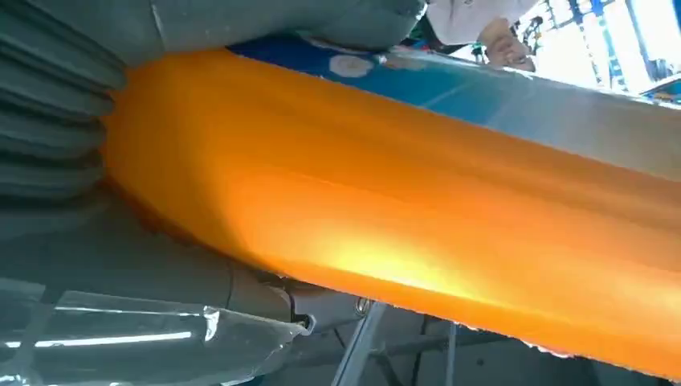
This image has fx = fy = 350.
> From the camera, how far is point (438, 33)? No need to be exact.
Its depth is about 1.4 m.
